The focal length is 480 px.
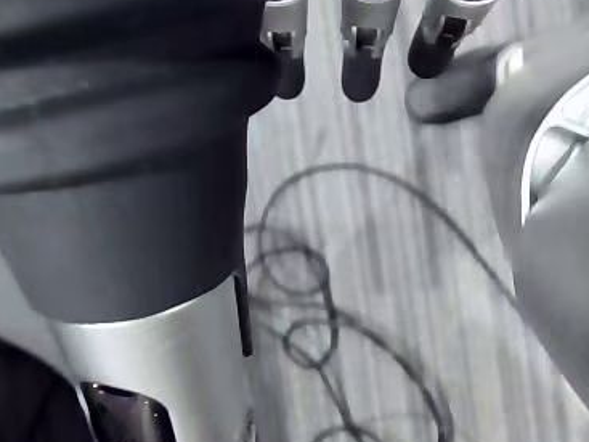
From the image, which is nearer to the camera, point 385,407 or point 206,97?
point 206,97

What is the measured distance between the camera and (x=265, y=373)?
2.176 ft

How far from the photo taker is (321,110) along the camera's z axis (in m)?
0.612

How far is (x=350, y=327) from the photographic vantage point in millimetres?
622

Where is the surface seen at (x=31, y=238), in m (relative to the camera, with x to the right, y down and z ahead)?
(-0.033, 0.002, 0.060)

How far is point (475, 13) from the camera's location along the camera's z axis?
0.146 m

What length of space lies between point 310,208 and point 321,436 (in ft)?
0.976

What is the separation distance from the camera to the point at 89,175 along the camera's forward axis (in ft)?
0.181

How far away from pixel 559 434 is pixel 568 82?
0.503m

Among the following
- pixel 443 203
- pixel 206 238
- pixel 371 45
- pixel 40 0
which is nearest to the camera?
pixel 40 0

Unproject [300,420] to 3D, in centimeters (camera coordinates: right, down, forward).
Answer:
(0.7, 26.2, 65.2)

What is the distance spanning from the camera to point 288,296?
64.4cm

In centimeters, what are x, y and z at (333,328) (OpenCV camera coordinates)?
(4.8, 13.7, 62.9)

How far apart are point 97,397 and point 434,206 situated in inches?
21.52

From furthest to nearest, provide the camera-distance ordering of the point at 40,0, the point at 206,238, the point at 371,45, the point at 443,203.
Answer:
1. the point at 443,203
2. the point at 371,45
3. the point at 206,238
4. the point at 40,0

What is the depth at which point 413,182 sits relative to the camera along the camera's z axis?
0.585 metres

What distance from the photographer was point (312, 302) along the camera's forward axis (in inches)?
24.98

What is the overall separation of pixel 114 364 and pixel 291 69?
134mm

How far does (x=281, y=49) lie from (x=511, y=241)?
113 mm

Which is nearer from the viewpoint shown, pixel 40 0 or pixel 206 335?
pixel 40 0

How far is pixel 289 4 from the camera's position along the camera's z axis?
0.460 feet

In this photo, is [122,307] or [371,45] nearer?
[122,307]

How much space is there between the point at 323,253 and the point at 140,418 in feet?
1.830
